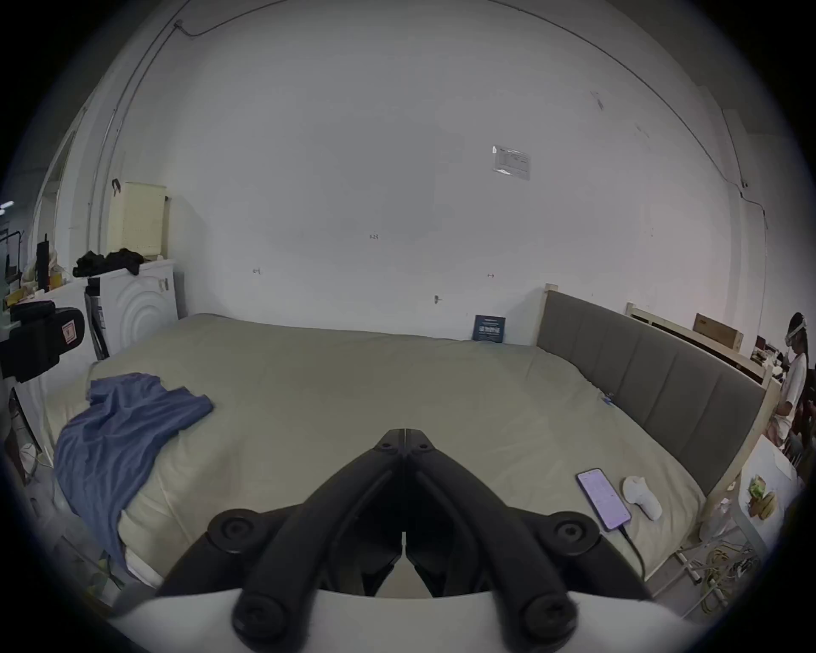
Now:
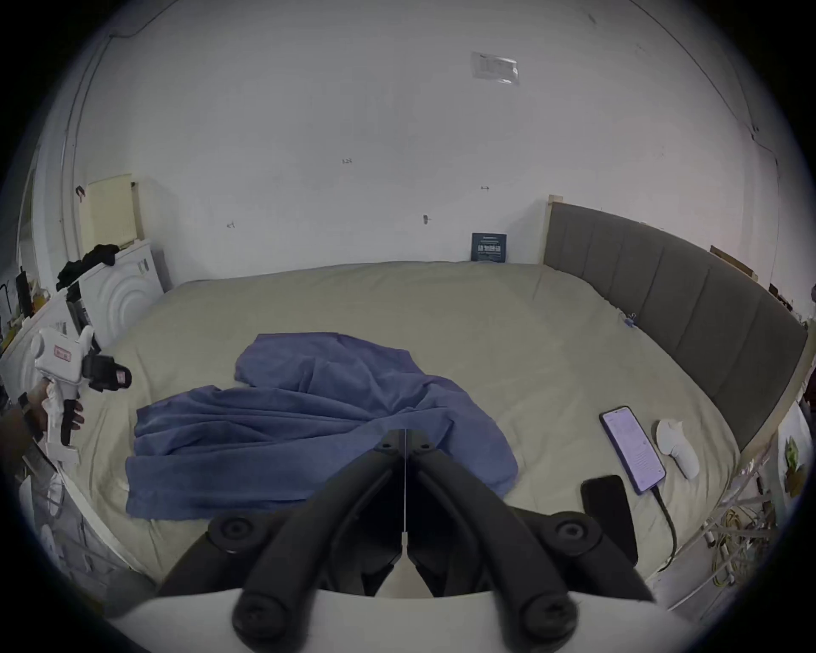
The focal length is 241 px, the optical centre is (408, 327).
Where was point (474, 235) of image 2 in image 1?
[477, 317]
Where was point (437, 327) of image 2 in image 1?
[446, 402]
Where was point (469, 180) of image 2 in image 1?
[478, 268]
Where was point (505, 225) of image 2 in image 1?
[505, 309]
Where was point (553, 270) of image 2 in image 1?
[545, 352]
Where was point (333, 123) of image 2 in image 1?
[366, 199]
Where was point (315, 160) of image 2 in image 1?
[346, 230]
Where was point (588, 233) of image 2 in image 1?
[577, 321]
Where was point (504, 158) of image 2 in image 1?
[510, 249]
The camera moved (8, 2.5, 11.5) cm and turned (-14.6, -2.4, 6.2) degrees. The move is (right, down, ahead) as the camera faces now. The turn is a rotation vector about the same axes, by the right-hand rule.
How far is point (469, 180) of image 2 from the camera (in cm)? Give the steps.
Same point in image 1: (478, 268)
Lens distortion: too large to triangulate
Depth ≈ 92.0 cm
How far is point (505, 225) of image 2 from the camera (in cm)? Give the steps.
Same point in image 1: (505, 309)
Lens distortion: too large to triangulate
Depth ≈ 102.5 cm
